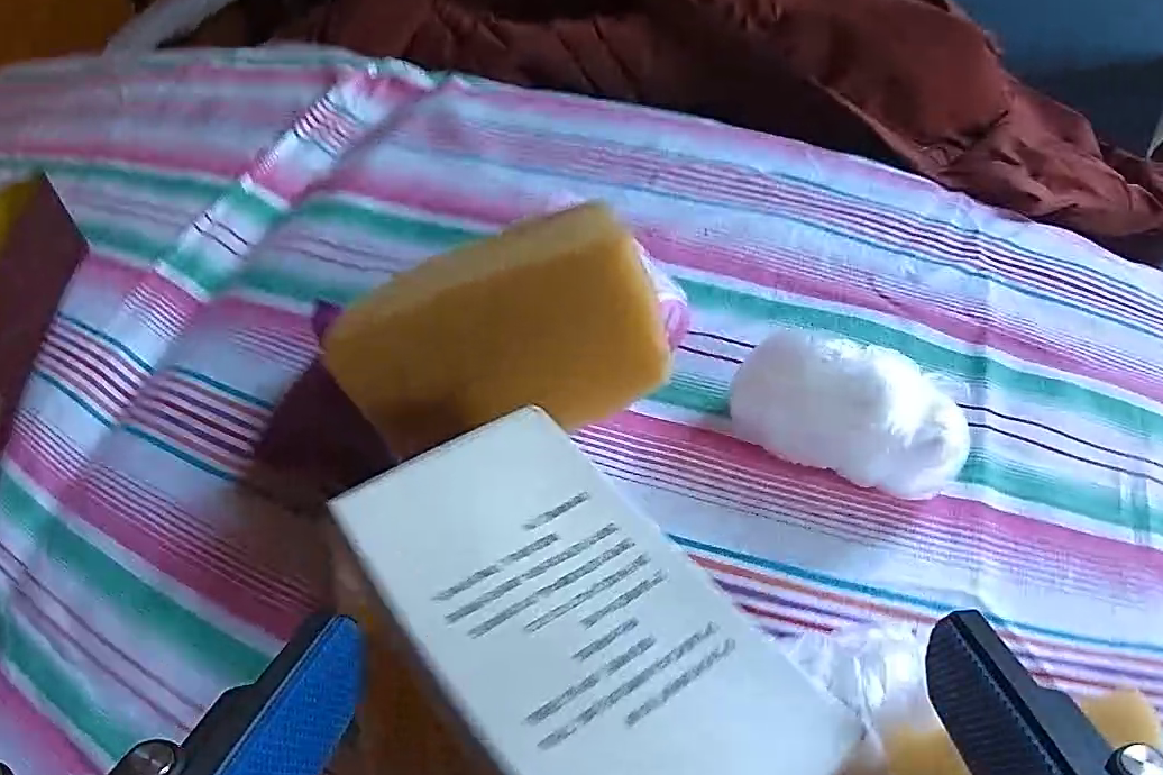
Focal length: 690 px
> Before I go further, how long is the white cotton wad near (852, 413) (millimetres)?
75
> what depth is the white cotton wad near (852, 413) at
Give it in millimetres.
193
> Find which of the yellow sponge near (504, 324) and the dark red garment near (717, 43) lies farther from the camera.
dark red garment
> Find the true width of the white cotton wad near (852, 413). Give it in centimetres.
4
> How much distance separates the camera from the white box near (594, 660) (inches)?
4
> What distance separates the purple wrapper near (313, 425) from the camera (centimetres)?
20
